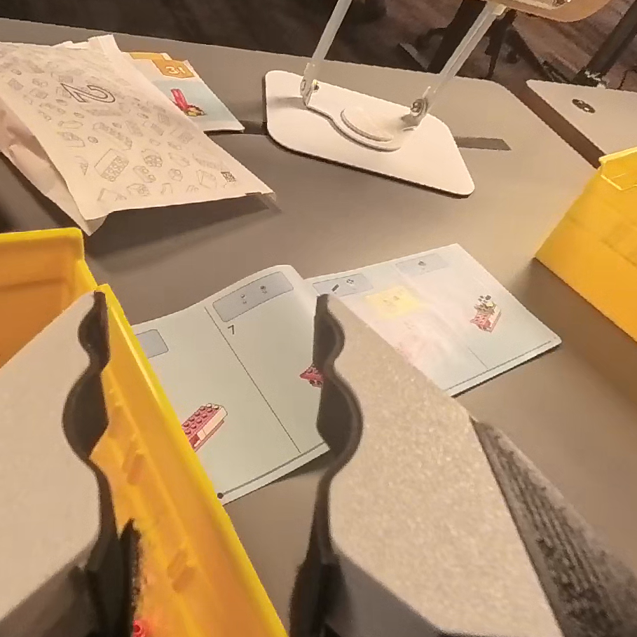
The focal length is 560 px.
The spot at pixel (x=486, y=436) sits 9.6 centimetres from the camera.
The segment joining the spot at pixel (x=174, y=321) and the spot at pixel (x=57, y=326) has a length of 24.8 centimetres.
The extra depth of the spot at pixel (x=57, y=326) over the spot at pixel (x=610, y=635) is 4.2 centimetres.
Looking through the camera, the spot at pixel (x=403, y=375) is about 10.8 centimetres away.
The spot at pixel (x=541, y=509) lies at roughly 8.3 centimetres from the camera.
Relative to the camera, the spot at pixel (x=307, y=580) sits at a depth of 27.1 centimetres.
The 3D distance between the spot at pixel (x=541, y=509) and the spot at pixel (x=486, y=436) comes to 1.5 centimetres.
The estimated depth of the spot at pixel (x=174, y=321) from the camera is 35.4 centimetres.
